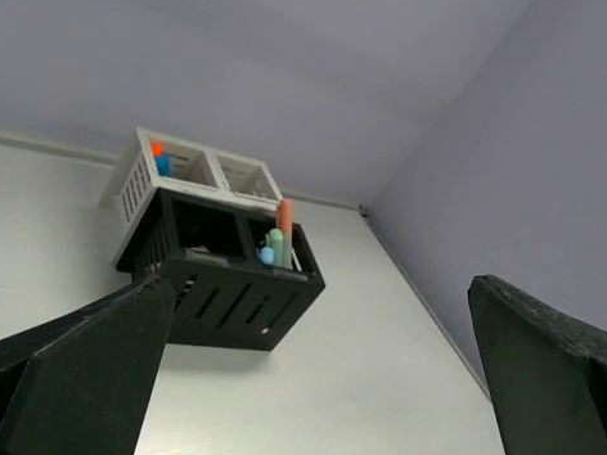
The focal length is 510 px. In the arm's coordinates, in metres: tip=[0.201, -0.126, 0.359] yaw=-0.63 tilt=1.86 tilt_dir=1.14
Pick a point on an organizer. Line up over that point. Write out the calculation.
Organizer: pixel (237, 302)
Going straight down, the gripper lands: below the image
Gap right in the image ≈ 0.054 m
Gap up in the image ≈ 0.308 m
Image right, in the arm's axes = (cos(yaw), sin(yaw)) = (cos(-0.63), sin(-0.63)) = (0.808, -0.589)
Image up, in the arm's axes = (-sin(yaw), cos(yaw)) = (0.589, 0.808)
Move = gap right × image right + gap up × image up = 0.054 × (0.808, -0.589) + 0.308 × (0.589, 0.808) = (0.225, 0.217) m
Target = tip + move = (0.201, -0.126) + (0.225, 0.217) = (0.426, 0.091) m
Length of the move = √(0.225² + 0.217²) = 0.313 m
Already lined up (within 0.02 m)? 0.313 ≥ 0.02, so no
